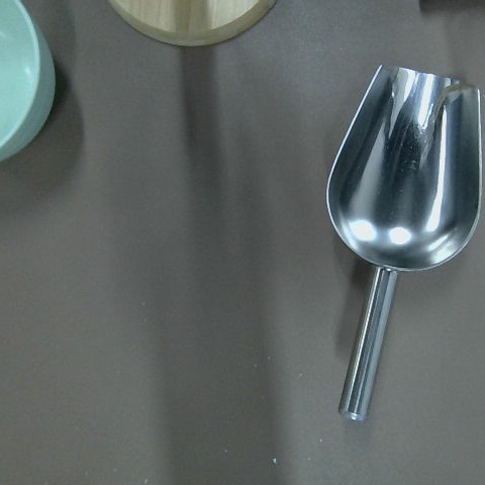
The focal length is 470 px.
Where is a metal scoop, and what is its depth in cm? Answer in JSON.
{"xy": [404, 186], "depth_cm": 31.0}
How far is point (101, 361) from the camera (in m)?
0.35
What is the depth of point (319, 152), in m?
0.34
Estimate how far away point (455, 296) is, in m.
0.33
